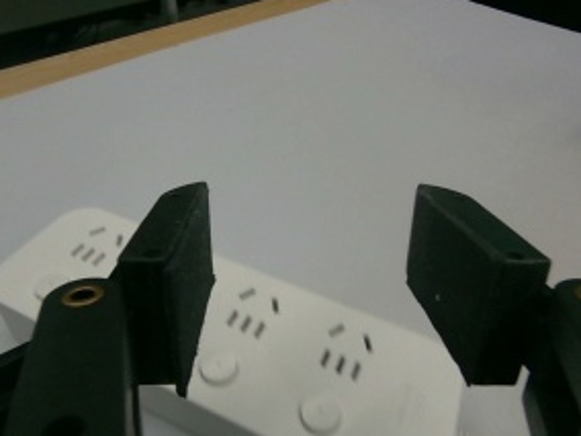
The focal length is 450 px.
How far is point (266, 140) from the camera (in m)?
0.343
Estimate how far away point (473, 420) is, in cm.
19.3
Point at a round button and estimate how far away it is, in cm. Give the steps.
Location: (320, 412)
Edges: (301, 415), (340, 415)
Span in pixels = 340 − 301 = 39 px
Physical span ≈ 1.4 cm
Distance = focal length × physical span ÷ span in pixels = 450 × 1.4 ÷ 39 = 16.2 cm
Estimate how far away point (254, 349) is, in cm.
17.9
